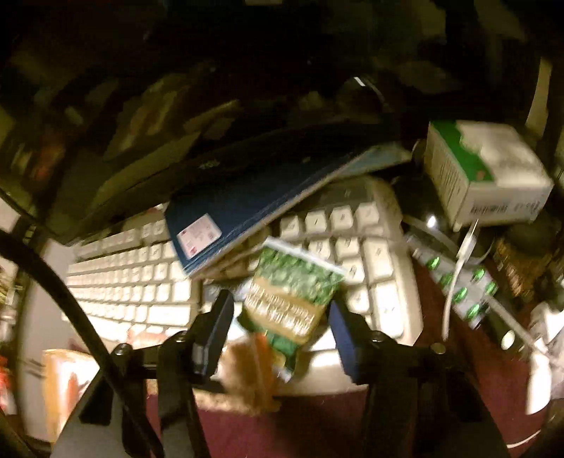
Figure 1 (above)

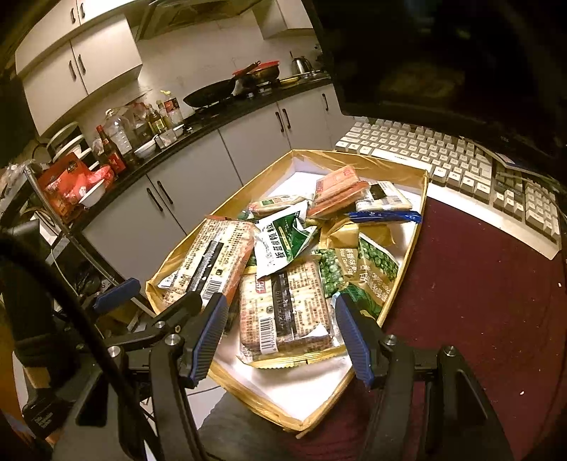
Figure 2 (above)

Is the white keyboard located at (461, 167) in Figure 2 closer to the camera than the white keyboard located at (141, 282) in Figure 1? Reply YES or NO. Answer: NO
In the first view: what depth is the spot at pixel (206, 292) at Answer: 0.16 m
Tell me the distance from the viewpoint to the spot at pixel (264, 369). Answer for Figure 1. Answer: 0.11 m
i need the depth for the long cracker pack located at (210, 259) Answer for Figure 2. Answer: 0.20 m
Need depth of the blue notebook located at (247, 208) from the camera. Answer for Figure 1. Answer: 0.15 m
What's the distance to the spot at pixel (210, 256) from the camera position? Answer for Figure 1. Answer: 0.14 m
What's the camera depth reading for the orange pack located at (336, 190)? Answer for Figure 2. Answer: 0.22 m
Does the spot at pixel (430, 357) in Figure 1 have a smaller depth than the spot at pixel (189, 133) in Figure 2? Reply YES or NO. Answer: YES
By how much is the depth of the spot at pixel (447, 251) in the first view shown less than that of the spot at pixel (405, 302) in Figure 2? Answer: 0.04 m
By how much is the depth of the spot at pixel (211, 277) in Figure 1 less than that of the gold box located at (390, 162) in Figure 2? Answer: 0.11 m
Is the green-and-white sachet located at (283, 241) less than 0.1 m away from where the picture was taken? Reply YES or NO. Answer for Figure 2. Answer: NO
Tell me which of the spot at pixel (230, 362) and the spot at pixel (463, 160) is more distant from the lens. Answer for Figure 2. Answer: The spot at pixel (463, 160)
